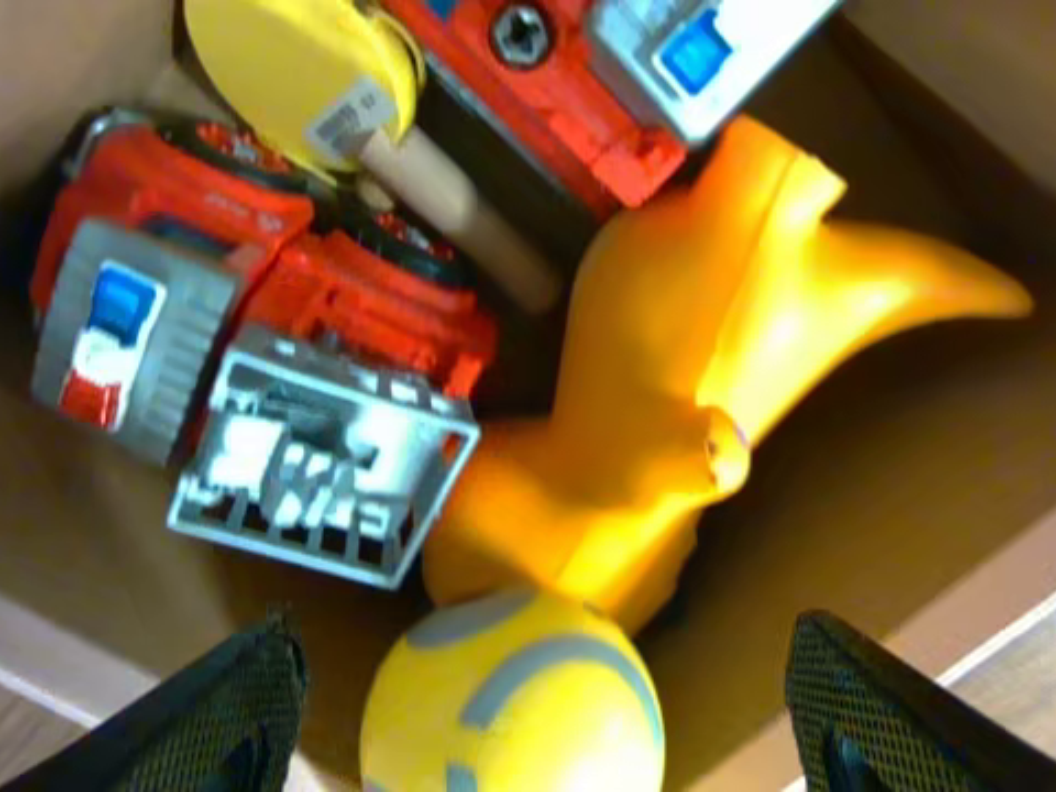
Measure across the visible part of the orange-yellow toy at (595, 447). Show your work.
Physical size ≈ 12.1 cm
Edges: (427, 585), (868, 227)
Apparent size = √((868 − 427)² + (585 − 227)²) = 568 px
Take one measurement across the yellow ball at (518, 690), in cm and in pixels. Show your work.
Physical size ≈ 5.1 cm
Edges: (372, 690), (652, 690)
Apparent size = 652 − 372 = 280 px
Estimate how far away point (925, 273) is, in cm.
14.4
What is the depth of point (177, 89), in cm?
16.0
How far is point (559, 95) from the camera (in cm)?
11.8
